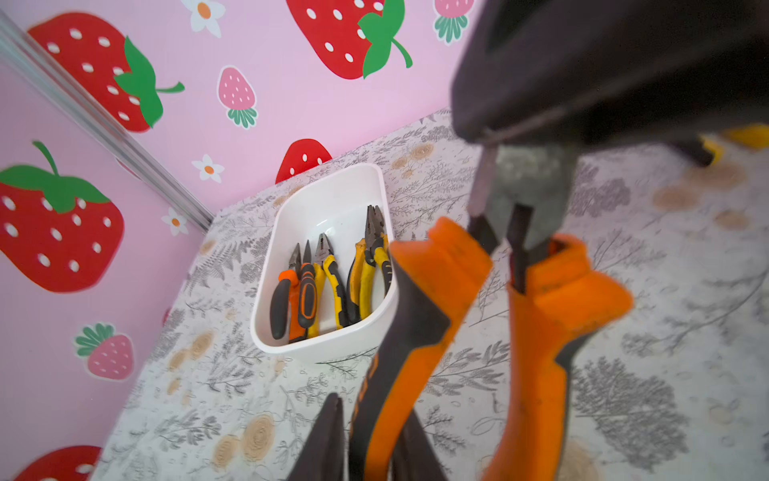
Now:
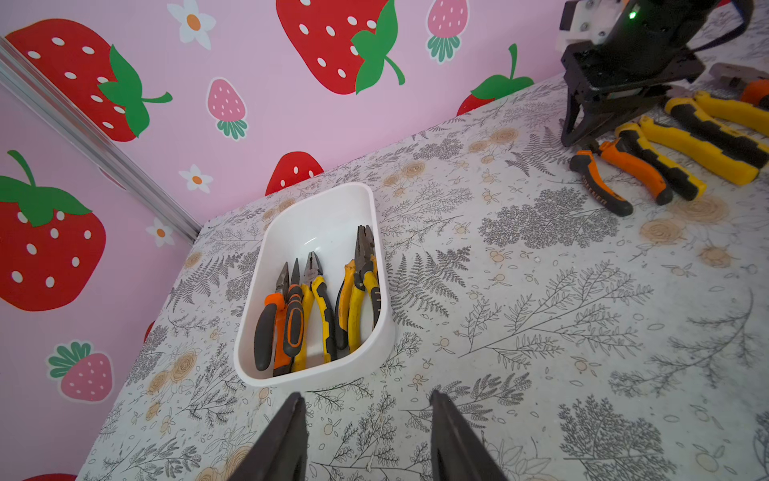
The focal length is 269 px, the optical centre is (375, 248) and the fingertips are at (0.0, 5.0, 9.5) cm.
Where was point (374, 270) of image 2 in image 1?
[385, 246]
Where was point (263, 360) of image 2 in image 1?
[279, 330]
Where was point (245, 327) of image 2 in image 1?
[260, 302]
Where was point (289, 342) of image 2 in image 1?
[303, 314]
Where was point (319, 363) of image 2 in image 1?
[332, 331]
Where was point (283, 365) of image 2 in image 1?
[298, 336]
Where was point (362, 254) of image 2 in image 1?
[372, 232]
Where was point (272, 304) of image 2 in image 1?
[286, 280]
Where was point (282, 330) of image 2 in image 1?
[296, 305]
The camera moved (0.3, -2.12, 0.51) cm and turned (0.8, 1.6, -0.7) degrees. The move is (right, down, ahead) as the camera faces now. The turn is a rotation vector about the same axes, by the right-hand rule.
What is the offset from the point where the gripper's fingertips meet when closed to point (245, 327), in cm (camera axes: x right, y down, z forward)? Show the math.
Same point in image 1: (260, 302)
Lens distortion: small, but non-square pixels can throw off triangulation
Estimated depth ≈ 28.4 cm
Right of the camera ≈ -13.7 cm
Down from the camera ≈ 7.7 cm
From the fingertips = (right, down, depth) − fingertips = (-13.7, 7.7, 28.4) − (0.0, 5.0, 9.5) = (-13.7, 2.7, 18.9) cm
Between the fingers? no
